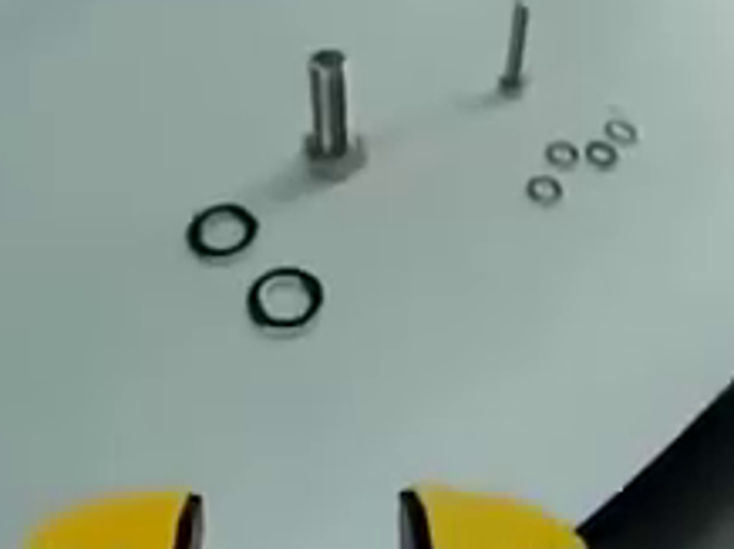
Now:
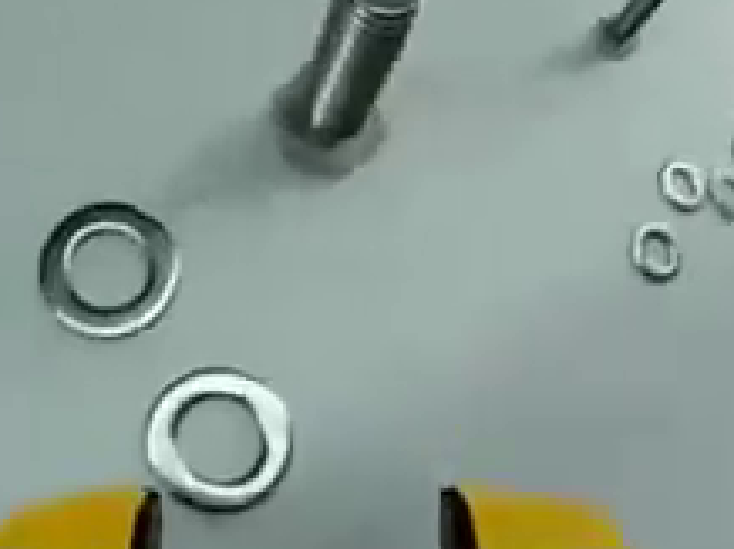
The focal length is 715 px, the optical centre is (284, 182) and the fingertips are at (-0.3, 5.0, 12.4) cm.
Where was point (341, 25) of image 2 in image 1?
[319, 91]
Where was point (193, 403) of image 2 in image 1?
[274, 286]
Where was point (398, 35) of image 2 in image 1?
[343, 84]
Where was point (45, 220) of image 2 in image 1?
[185, 218]
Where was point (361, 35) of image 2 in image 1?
[328, 93]
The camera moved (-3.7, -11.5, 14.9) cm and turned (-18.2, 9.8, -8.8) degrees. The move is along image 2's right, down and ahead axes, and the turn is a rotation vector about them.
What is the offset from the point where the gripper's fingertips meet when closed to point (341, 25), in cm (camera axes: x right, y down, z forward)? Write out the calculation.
Match in image 1: (319, 91)
Lens distortion: small
With the camera's turn undone = (319, 91) rotated by (18.2, -9.8, 8.8) degrees = (227, -162)
Parallax in y = -162 - 25 = -187 px
Pixels from centre = -162 - 182 = -344 px
Depth = (focal length * move down - pixels from centre * move ahead) / parallax = (715 * (-11.5) - (-344) * 14.9) / (-187) = (-8222.5 - (-5125.6)) / (-187) = -3096.9 / (-187) = 16.6 cm
Right of the camera = (x - centre x) * depth / focal length = (341 - 284) * 16.6 / 715 = 1.3 cm
Down from the camera = (y - centre y) * depth / focal length = (25 - 182) * 16.6 / 715 = -3.6 cm
Offset = (right, down, depth) - fingertips = (1.3, -3.6, 16.6) - (-0.3, 5.0, 12.4) = (1.6, -8.6, 4.2) cm
Between the fingers? no
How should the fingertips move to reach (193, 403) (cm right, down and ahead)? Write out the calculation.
Match in image 1: (274, 286)
Lens distortion: small
With the camera's turn undone = (274, 286) rotated by (18.2, -9.8, 8.8) degrees = (151, 44)
Parallax in y = 44 - 403 = -359 px
Pixels from centre = 44 - 182 = -138 px
Depth = (focal length * move down - pixels from centre * move ahead) / parallax = (715 * (-11.5) - (-138) * 14.9) / (-359) = (-8222.5 - (-2056.2)) / (-359) = -6166.3 / (-359) = 17.2 cm
Right of the camera: about -2.3 cm
Down from the camera: about 5.5 cm
Offset = (right, down, depth) - fingertips = (-2.3, 5.5, 17.2) - (-0.3, 5.0, 12.4) = (-2.0, 0.5, 4.8) cm
Between the fingers? no
